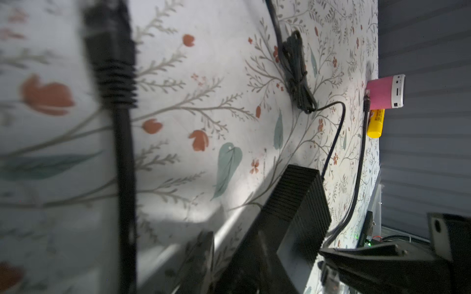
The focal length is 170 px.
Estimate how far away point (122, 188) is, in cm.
6.1
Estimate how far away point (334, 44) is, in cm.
21.7
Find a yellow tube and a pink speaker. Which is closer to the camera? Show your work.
Yellow tube: pixel (376, 116), depth ≈ 38.0 cm
Pink speaker: pixel (386, 88), depth ≈ 33.2 cm
Comparison: 33.2 < 38.0
Closer: pink speaker
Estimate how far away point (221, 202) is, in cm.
10.2
